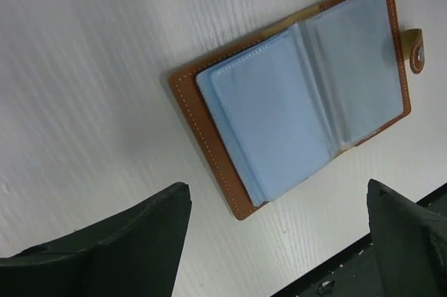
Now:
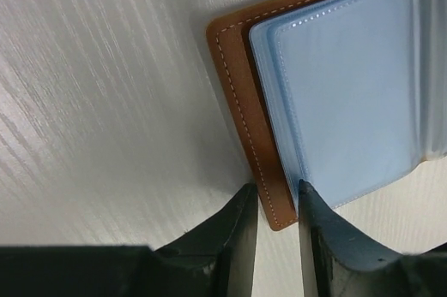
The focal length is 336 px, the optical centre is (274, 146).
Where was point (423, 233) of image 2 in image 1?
hidden
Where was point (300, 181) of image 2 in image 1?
moved
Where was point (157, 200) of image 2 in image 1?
hidden
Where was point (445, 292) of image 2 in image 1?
on the gripper
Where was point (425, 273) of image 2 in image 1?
on the gripper
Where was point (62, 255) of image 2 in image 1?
on the gripper
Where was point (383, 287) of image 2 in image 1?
on the gripper
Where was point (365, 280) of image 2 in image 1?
on the gripper
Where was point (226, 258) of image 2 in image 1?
on the gripper
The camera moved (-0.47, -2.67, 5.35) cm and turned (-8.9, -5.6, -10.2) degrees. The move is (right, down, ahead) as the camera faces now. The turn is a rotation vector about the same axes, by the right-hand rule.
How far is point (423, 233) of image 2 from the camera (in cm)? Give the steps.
In image 1: hidden, so can't triangulate
Depth by eye ≈ 22.3 cm
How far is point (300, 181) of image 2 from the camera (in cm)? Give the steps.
In image 1: it moved, so can't triangulate
Depth by eye ≈ 14.4 cm
